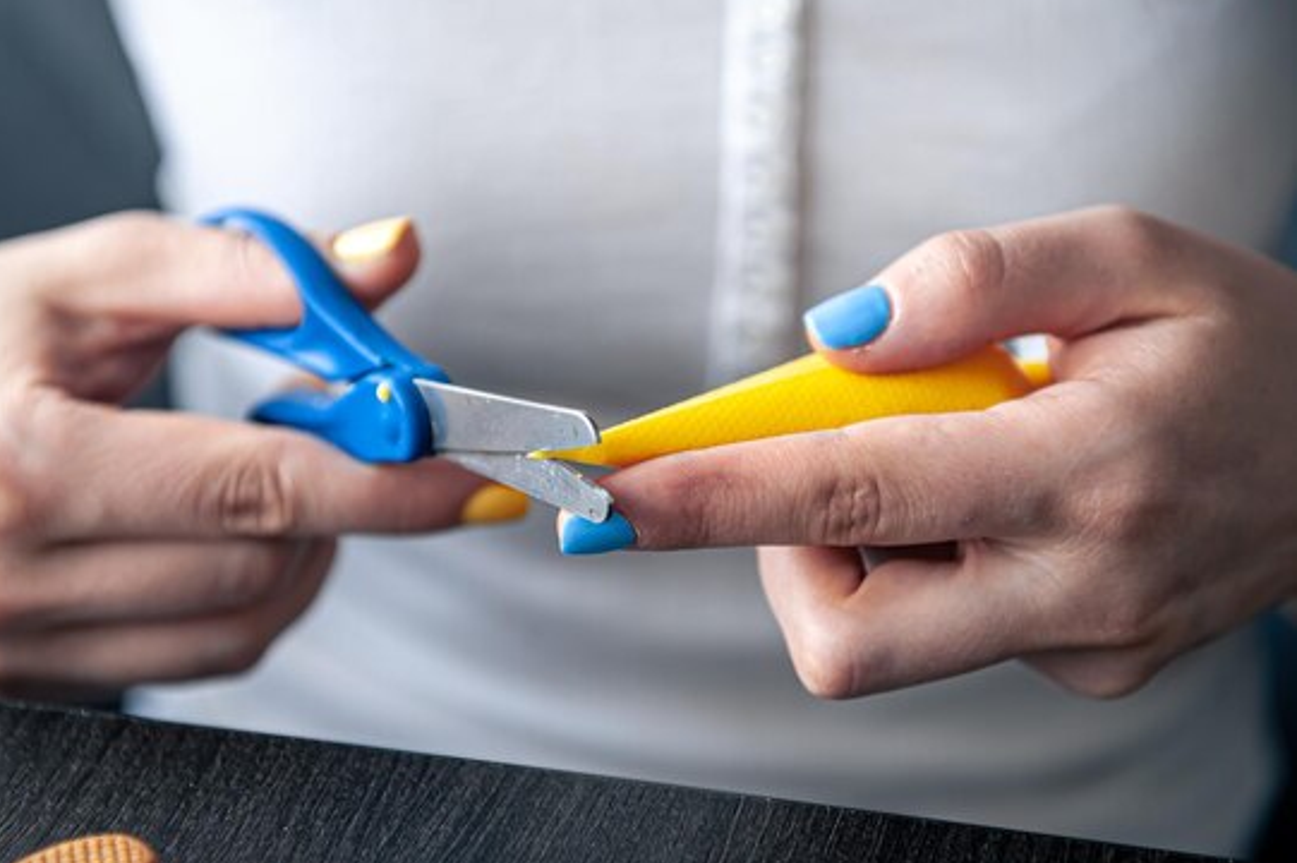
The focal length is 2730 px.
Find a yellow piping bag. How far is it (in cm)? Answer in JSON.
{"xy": [811, 403], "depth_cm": 49.6}
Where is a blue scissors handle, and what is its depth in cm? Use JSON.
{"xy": [339, 358], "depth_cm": 54.4}
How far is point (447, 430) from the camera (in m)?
0.511
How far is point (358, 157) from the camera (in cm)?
63.8
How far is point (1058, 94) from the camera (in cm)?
62.0
